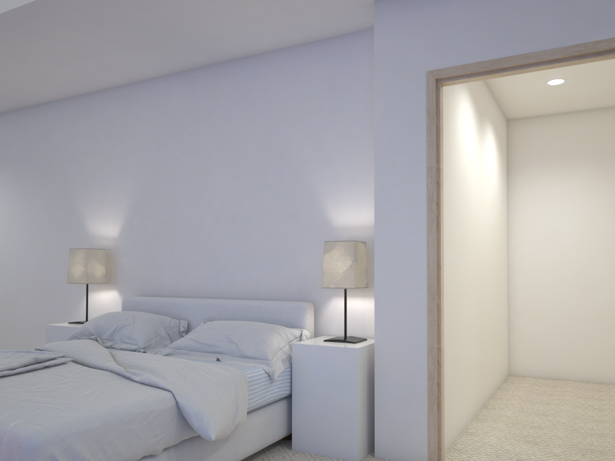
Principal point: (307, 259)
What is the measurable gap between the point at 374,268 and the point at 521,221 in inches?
112

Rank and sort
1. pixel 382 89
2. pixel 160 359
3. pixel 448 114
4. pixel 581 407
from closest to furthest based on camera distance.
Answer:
pixel 160 359 → pixel 382 89 → pixel 448 114 → pixel 581 407

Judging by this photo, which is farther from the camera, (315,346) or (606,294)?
(606,294)

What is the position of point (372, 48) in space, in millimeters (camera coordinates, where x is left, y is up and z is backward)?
(-399, 1292, -3258)

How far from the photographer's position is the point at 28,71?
3986 mm

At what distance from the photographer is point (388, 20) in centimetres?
290

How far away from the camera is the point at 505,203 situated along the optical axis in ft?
16.8

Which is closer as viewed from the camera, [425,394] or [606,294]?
[425,394]

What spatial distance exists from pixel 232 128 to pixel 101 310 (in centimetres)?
186

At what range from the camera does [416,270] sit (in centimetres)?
279

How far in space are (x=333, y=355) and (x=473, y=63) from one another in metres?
1.67

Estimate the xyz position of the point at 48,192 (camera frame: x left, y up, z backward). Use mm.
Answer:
(2282, 582, -4683)

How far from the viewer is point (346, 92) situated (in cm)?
334

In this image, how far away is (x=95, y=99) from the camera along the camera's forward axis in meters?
4.42

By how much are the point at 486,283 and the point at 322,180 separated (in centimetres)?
164

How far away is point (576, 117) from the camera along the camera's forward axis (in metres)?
4.95

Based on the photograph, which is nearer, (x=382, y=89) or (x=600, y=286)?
(x=382, y=89)

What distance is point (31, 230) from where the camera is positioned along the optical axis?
478cm

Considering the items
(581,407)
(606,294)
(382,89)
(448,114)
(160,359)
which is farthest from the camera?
(606,294)

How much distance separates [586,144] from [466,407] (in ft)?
9.59

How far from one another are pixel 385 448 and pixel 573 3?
93.5 inches

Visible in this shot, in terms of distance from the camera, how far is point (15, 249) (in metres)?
4.89

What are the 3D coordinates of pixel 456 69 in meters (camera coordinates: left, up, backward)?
(-0.76, 0.97, -2.71)
